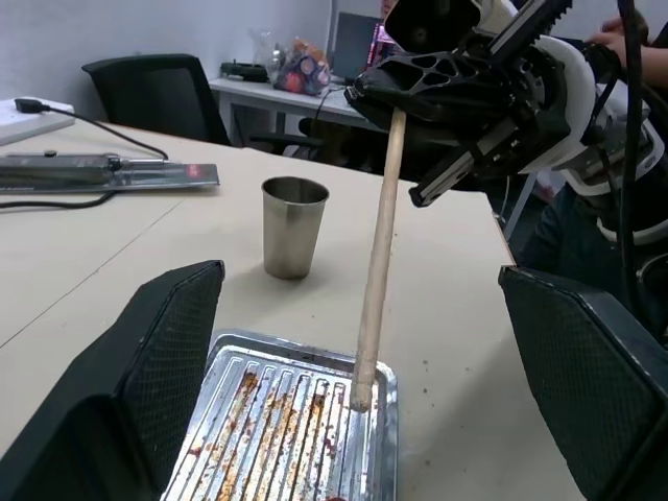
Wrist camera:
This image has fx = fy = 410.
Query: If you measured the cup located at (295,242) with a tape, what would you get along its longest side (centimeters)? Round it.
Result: 10cm.
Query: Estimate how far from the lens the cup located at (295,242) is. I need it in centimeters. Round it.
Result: 39cm.
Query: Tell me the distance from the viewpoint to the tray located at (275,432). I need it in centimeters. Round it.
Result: 25cm.
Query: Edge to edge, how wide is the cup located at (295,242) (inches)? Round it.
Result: 2in.
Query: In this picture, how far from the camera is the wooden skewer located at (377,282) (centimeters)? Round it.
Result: 12cm.
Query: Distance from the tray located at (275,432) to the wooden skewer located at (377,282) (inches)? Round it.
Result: 7in.
